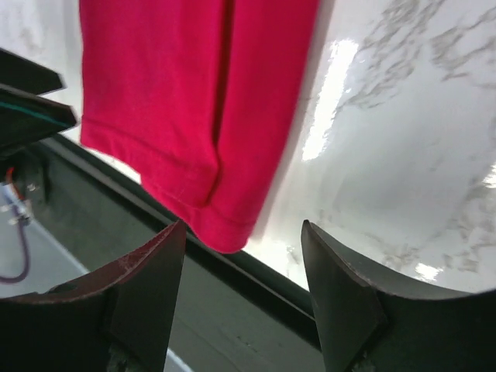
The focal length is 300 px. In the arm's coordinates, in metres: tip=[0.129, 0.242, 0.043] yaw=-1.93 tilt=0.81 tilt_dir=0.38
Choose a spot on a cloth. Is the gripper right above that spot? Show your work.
Cloth: at (191, 81)
Where the gripper would land: (276, 208)
Gap right in the picture: about -0.053 m
Gap up in the picture: about 0.070 m
Picture right, in the arm's axes = (cos(yaw), sin(yaw)) = (cos(-1.93), sin(-1.93)) = (-0.352, -0.936)
Picture up, in the arm's axes = (-sin(yaw), cos(yaw)) = (0.936, -0.352)
Move = gap right * picture right + gap up * picture up = -0.053 * (-0.352, -0.936) + 0.070 * (0.936, -0.352) = (0.084, 0.025) m
Target = tip + move = (0.129, 0.242) + (0.084, 0.025) = (0.213, 0.267) m
Distance to move = sqrt(0.084^2 + 0.025^2) = 0.088 m
Lined up (within 0.02 m)? 0.088 >= 0.02, so no
